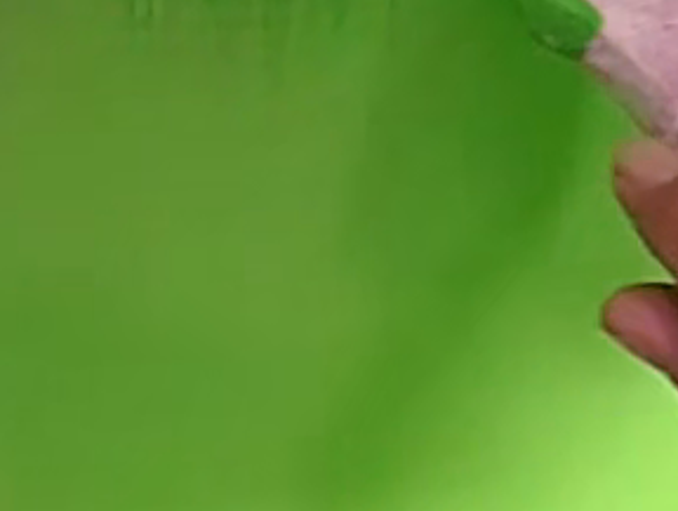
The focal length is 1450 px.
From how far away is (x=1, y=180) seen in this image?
339mm

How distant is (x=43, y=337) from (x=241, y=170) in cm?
6.7

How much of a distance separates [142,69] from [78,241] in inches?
1.97

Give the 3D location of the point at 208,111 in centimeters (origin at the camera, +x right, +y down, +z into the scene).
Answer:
(-3.2, -3.5, 35.1)

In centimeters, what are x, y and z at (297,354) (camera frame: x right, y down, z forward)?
(-1.2, 2.8, 41.6)

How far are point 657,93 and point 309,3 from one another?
103 millimetres

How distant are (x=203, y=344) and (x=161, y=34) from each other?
0.332ft

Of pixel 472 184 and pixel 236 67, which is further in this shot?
pixel 472 184

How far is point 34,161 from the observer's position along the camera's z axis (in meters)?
0.34

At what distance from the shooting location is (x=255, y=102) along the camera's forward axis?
0.35m

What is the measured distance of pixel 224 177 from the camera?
0.37 metres

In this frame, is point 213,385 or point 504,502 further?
point 504,502

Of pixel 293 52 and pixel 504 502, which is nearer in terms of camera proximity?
pixel 293 52

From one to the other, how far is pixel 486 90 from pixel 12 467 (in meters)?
0.17

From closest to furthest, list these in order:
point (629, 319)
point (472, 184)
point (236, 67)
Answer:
point (629, 319) → point (236, 67) → point (472, 184)

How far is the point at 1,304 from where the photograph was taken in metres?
0.36

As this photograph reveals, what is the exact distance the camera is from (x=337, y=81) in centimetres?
35.7

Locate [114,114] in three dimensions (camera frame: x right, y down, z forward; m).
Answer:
(-0.053, -0.033, 0.341)

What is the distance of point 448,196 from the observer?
390 millimetres

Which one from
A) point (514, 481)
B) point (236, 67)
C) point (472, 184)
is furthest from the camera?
point (514, 481)

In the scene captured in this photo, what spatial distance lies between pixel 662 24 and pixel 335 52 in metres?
0.10

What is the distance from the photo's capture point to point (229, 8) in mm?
333

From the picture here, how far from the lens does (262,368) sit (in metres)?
0.41
